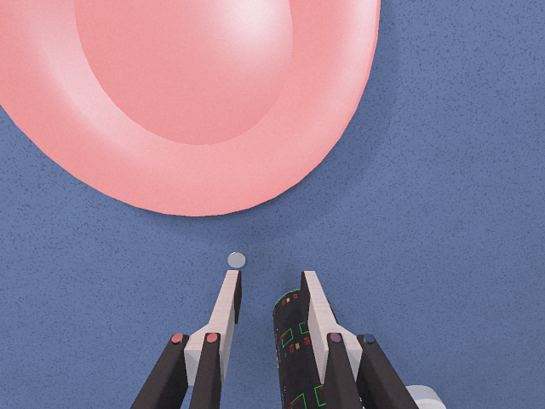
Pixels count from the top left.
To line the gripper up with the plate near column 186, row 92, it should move 6.5 centimeters to the left and 13.0 centimeters up.
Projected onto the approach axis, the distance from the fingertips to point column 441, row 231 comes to 8.1 centimeters.
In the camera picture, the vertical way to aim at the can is down.
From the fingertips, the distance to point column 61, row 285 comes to 21.9 centimeters.
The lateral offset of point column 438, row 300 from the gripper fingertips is 20.2 centimeters to the right.
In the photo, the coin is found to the left of the gripper.
